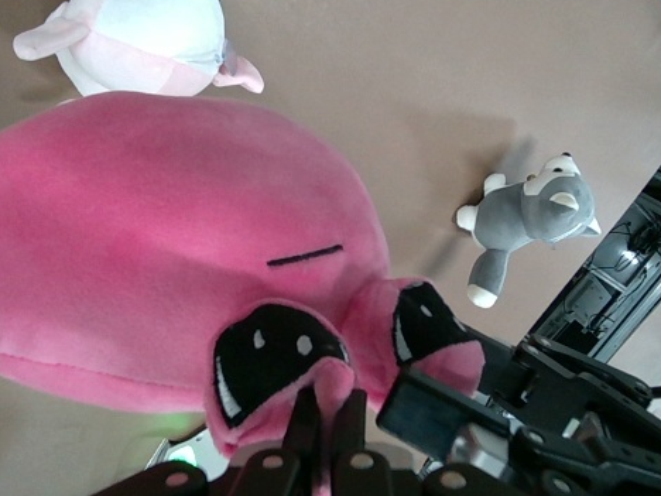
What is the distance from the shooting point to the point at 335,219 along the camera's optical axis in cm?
20.0

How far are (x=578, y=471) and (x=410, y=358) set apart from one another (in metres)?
0.065

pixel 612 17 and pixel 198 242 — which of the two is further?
pixel 612 17

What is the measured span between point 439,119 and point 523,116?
17.7 cm

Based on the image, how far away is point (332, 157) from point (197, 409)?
0.103m

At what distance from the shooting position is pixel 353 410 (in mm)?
146

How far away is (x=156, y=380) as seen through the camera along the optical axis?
0.182 meters

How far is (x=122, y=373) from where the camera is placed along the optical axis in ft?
0.589

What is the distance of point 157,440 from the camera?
32.10 inches

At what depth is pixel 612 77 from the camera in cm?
90.1

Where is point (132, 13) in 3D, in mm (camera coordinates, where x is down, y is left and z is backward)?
(-146, 123, -343)

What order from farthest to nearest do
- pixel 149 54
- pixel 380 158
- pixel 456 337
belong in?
1. pixel 380 158
2. pixel 149 54
3. pixel 456 337

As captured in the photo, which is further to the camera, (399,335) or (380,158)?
(380,158)

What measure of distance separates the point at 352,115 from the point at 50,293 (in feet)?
1.757

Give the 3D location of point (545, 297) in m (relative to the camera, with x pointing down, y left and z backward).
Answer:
(0.113, -0.492, -1.223)

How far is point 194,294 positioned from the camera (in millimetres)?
183

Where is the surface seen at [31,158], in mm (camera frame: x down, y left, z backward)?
(-29, 97, -183)

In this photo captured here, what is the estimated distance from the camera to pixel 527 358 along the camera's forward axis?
26.2 cm

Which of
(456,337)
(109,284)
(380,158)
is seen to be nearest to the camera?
(109,284)

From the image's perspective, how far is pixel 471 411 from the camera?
18.1 centimetres

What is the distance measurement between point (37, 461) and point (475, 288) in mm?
661

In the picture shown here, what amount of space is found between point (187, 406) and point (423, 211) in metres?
0.687

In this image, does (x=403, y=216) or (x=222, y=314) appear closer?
(x=222, y=314)
